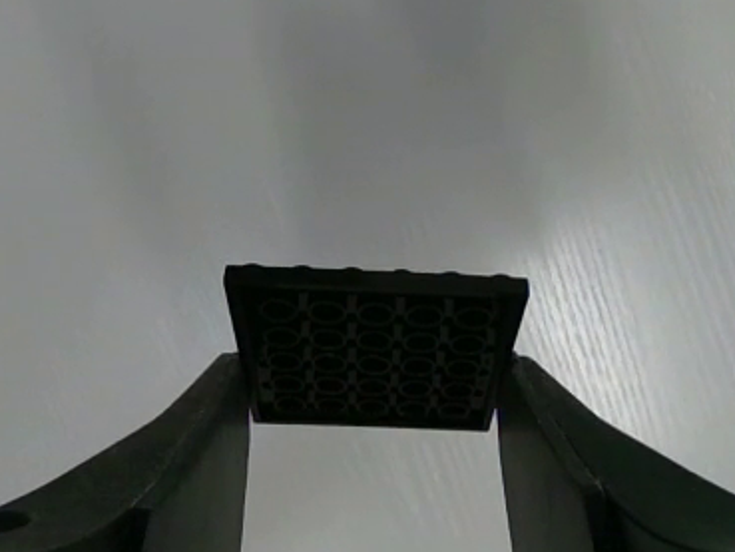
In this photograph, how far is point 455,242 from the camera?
28.2 cm

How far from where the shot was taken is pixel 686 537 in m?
0.065

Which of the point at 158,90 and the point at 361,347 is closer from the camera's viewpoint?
the point at 361,347

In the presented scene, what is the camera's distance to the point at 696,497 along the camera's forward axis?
8.1 centimetres

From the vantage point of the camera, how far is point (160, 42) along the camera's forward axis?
0.280m

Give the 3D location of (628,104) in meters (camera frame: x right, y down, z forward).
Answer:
(0.089, -0.058, 0.262)

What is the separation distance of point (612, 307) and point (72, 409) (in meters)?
0.217

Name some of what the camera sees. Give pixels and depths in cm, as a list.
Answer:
- dark studded plate [375, 341]: 13.4 cm

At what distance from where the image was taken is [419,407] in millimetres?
148

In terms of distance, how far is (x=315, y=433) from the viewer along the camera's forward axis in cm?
30.9

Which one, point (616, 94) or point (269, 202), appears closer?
point (616, 94)

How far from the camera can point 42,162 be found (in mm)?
298

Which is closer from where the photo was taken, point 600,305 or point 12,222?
point 600,305

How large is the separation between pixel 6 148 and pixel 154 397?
0.111 metres

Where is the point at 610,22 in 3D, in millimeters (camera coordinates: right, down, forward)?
(81, -84, 256)

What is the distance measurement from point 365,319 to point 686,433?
0.669ft

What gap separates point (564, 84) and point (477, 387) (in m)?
0.156

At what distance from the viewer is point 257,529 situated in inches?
12.75
